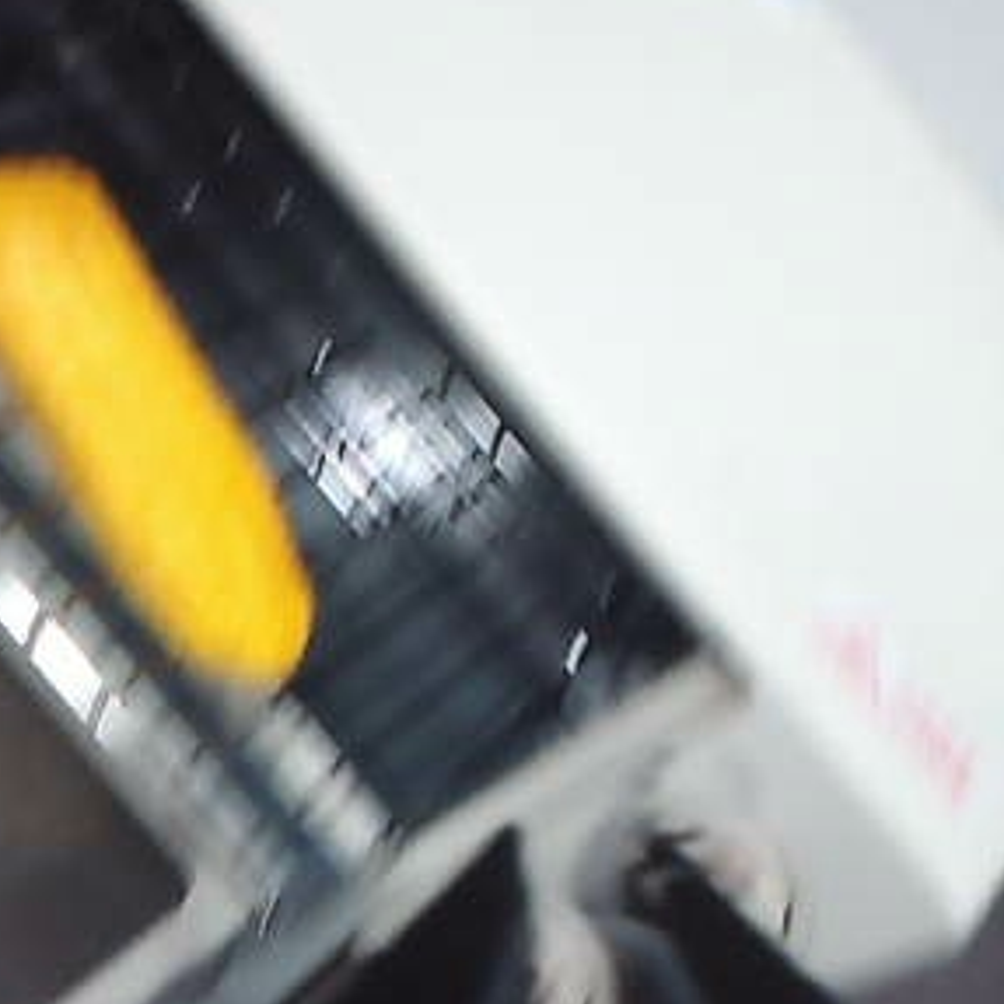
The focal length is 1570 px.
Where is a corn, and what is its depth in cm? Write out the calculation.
Pixel: (124, 418)
Opposite edges: (56, 473), (216, 380)
Size in the image = √((216 - 56)² + (473 - 380)²) = 185 px
Actual size ≈ 4.3 cm
Depth = focal length × actual size / size in the image = 1570 × 4.3 / 185 = 36.5 cm
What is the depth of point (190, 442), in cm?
36.4
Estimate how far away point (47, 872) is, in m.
0.41
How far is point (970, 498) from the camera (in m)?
0.38
